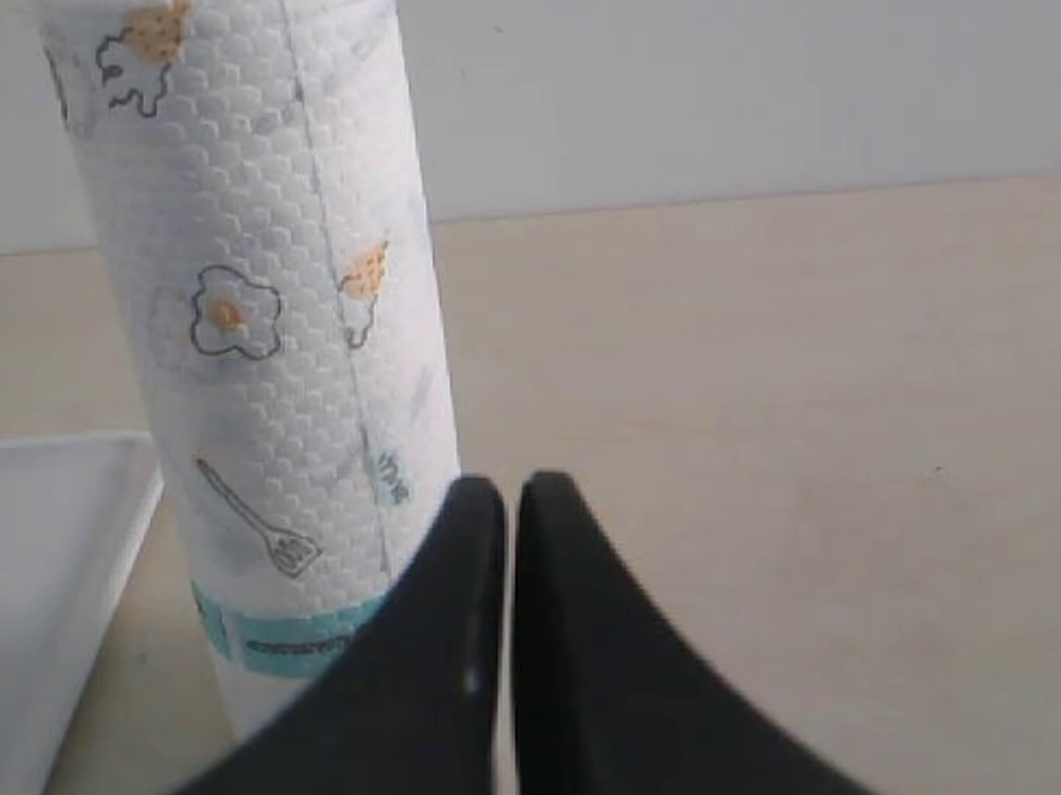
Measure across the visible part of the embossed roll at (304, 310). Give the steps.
True size ≈ 7.5 cm
Edges: (134, 353), (433, 278)
Size in pixels = √((433 − 134)² + (353 − 278)²) = 308 px
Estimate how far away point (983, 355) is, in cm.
52.0
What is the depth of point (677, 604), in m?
0.388
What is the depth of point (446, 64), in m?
0.661
